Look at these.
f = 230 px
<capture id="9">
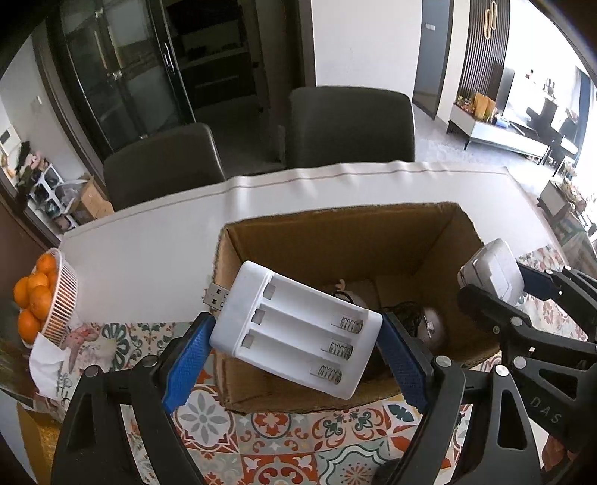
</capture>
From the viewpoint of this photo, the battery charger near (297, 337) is 10.8cm away.
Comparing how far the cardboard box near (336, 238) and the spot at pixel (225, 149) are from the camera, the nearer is the cardboard box near (336, 238).
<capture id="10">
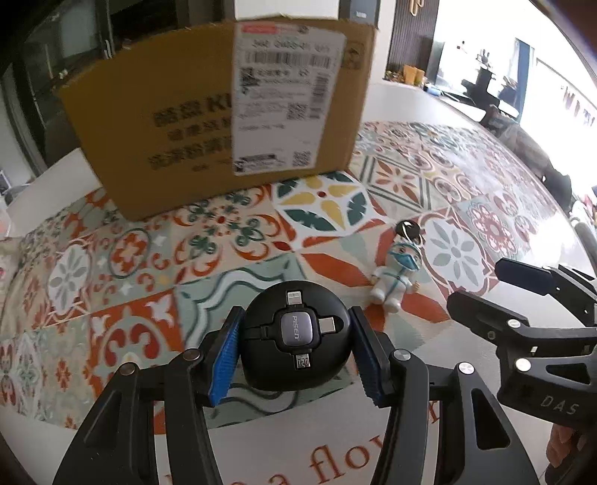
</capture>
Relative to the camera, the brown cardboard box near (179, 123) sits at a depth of 12.7cm.
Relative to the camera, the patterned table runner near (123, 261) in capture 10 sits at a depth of 16.0cm.
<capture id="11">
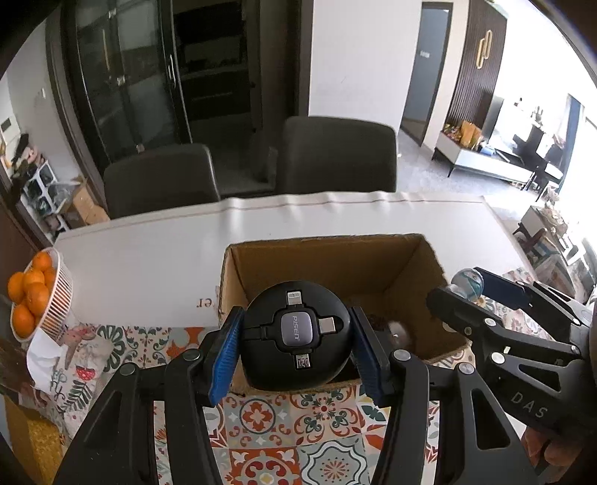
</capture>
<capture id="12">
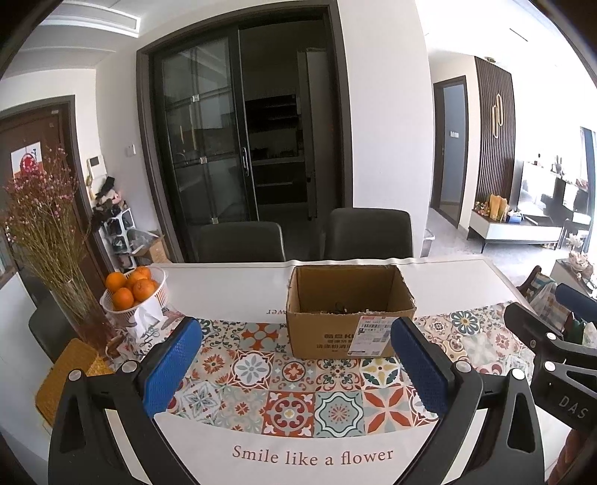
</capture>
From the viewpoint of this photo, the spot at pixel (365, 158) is 138.9cm away.
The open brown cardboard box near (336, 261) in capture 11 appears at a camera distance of 27.4cm.
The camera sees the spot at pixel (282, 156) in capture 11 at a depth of 64.1cm.
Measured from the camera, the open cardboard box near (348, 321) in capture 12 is 38.7cm away.
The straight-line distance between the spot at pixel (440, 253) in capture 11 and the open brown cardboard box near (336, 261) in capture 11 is 31.6cm.
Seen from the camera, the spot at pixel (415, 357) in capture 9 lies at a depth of 7.3cm.
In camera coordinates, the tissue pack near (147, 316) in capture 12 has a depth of 45.5cm.
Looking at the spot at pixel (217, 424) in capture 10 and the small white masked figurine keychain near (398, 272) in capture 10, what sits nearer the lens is the spot at pixel (217, 424) in capture 10.
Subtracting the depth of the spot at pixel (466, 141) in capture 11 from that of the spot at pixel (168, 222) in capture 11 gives -124.4cm.
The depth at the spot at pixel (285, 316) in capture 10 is 10.0cm.
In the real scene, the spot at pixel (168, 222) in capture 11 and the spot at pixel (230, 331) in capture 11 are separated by 48.0cm, point to point.
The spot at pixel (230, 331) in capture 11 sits 9.4cm from the camera.
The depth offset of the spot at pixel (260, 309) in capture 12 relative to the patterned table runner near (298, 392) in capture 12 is 22.4cm.
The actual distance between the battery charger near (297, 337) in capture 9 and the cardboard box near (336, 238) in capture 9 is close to 13.0cm.
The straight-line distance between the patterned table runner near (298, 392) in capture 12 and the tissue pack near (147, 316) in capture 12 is 38.8cm.
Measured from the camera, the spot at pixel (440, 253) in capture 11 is 43.6cm away.
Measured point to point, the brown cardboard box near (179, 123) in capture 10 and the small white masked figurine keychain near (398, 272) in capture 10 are 18.1cm apart.
